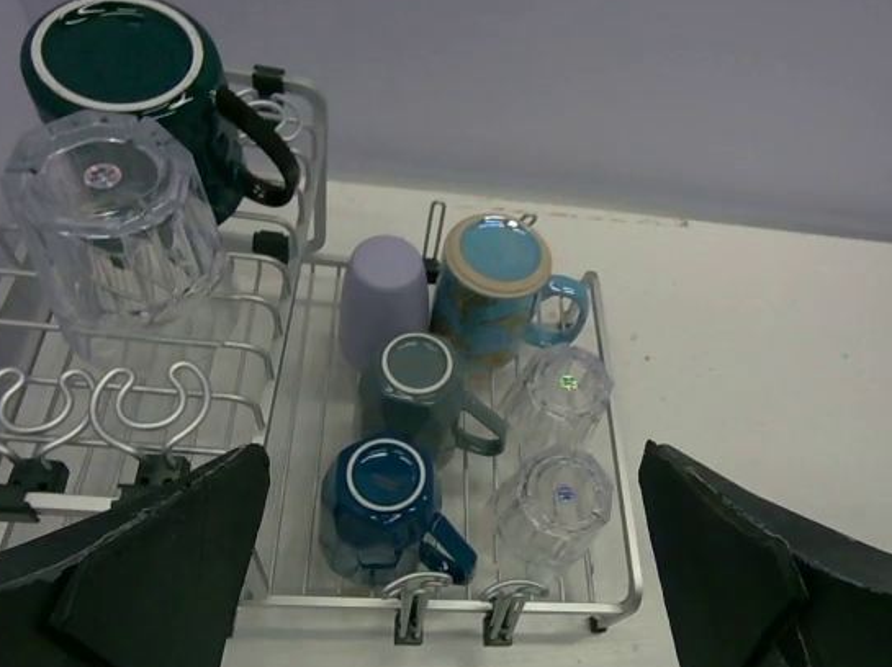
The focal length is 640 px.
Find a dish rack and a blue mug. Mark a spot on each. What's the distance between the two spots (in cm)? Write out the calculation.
Dish rack: pixel (288, 299), depth ≈ 37.1 cm
Blue mug: pixel (380, 491), depth ≈ 37.3 cm
Difference across the image ≈ 12.4 cm
Depth difference = 37.3 - 37.1 = 0.2 cm
Total distance = sqrt(difference across the image^2 + depth difference^2) = sqrt(12.4^2 + 0.2^2) = 12.4 cm
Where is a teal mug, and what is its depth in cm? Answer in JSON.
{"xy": [110, 51], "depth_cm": 27.7}
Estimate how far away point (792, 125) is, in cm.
70.7
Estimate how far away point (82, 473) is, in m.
0.487
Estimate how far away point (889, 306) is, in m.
0.769
